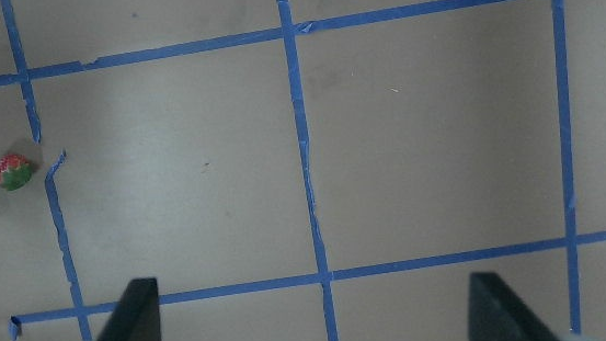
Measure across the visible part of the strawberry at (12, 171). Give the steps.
Actual span ≈ 3.0 cm
Opposite edges: (3, 187), (22, 156)
Span in pixels = √((22 - 3)² + (187 - 156)²) = 36 px
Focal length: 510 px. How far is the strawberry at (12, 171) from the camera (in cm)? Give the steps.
Distance from the camera = focal length · actual span / span in pixels = 510 · 3.0 / 36 = 42.5 cm
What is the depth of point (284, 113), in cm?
46.2
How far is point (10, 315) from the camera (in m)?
0.51
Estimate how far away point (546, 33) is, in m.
0.45
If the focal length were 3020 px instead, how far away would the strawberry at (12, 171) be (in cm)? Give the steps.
Distance from the camera = focal length · actual span / span in pixels = 3020 · 3.0 / 36 = 251.7 cm
